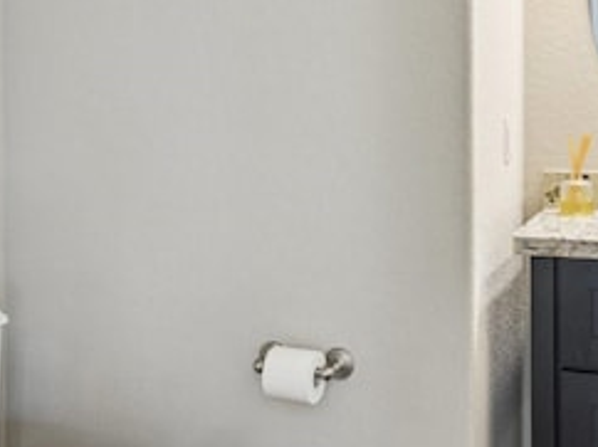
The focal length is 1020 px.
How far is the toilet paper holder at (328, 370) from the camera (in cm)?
226.2
